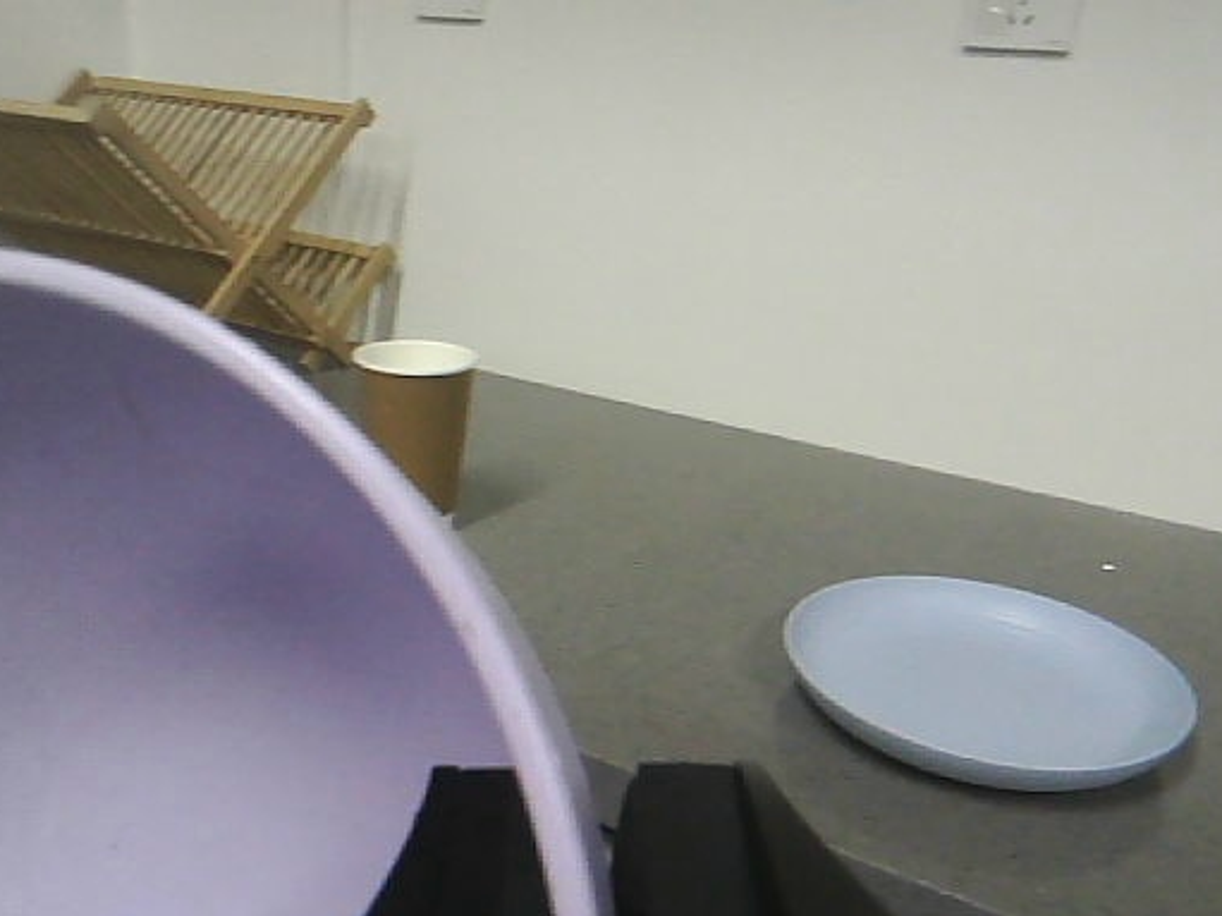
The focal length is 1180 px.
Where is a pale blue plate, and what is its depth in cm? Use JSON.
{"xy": [986, 682], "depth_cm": 71.0}
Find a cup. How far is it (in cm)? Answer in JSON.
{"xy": [417, 381], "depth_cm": 81.5}
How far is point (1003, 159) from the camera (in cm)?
102.8
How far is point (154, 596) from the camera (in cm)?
14.3
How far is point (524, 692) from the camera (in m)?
0.094
